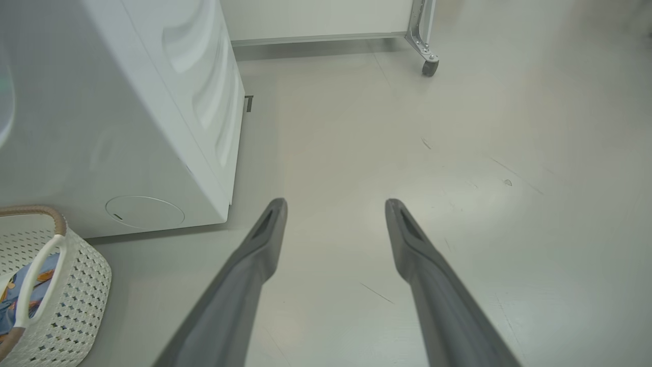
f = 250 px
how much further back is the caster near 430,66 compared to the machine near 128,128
Approximately 554 millimetres
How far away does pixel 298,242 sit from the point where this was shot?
Approximately 482 millimetres
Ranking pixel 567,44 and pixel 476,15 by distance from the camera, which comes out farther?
Pixel 476,15
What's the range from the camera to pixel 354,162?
Approximately 613 millimetres
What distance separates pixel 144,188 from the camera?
Approximately 365 millimetres
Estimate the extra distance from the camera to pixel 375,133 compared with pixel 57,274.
Approximately 370 millimetres
